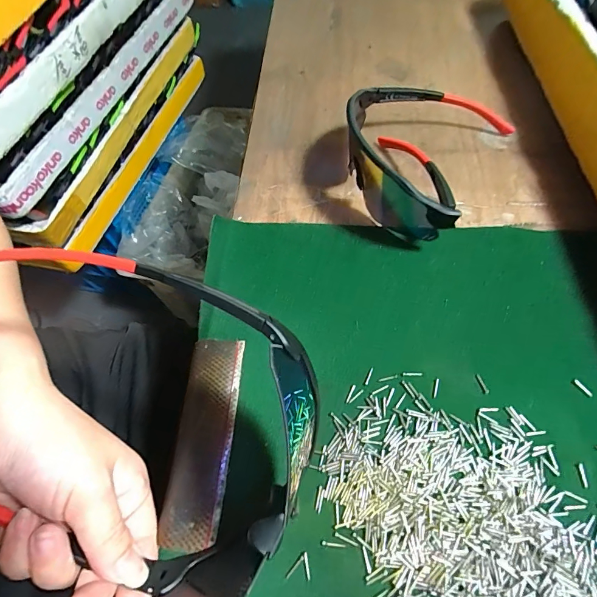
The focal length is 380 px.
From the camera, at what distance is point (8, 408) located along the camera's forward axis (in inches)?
7.05

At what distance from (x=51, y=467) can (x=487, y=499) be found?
217 millimetres

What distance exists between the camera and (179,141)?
950 mm

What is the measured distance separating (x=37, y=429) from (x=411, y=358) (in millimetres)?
210

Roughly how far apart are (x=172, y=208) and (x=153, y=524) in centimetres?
87.6

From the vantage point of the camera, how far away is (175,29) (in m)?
0.822

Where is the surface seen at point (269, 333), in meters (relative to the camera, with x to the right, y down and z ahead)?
(-0.012, 0.014, 0.151)

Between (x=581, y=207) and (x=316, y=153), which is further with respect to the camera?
(x=316, y=153)

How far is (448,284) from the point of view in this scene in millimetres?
270

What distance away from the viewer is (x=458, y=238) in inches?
11.42

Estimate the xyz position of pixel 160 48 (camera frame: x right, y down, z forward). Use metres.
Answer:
(-0.297, -0.536, 0.806)

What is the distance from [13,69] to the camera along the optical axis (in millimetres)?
530

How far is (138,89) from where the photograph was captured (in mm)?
782

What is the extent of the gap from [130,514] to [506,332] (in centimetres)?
25.0

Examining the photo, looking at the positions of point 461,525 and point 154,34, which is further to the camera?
point 154,34

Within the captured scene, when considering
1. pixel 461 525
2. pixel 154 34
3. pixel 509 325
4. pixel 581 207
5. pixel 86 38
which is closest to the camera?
pixel 461 525

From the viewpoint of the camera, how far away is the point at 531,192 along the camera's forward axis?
12.18 inches

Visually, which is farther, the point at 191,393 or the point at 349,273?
the point at 349,273

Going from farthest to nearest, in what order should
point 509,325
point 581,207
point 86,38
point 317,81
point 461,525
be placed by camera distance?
point 86,38, point 317,81, point 581,207, point 509,325, point 461,525

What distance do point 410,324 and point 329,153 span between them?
7.10 inches

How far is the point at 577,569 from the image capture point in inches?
7.23

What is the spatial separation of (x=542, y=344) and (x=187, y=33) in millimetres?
1022

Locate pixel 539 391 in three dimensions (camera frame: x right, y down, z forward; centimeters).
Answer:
(14.7, 5.6, 22.8)
